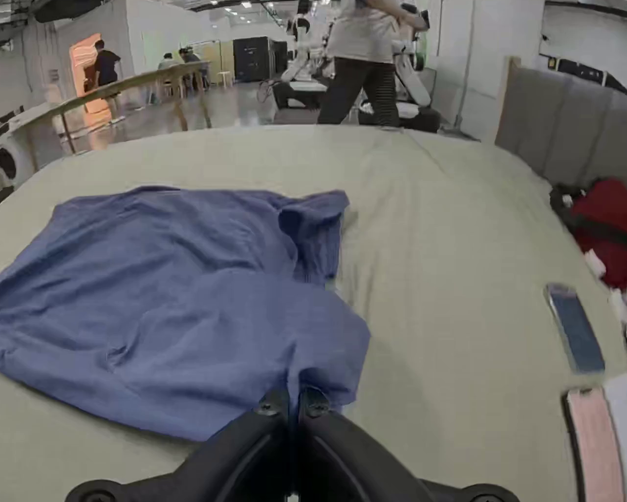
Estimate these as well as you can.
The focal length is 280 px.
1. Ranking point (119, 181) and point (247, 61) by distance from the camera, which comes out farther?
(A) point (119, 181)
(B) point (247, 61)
(B)
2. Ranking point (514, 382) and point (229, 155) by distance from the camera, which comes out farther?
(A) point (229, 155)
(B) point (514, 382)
(A)
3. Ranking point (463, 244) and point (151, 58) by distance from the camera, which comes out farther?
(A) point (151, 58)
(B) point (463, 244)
(A)
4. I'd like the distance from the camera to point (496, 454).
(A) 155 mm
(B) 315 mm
(A)
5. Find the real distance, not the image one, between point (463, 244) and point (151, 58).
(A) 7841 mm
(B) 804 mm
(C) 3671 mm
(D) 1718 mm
(A)
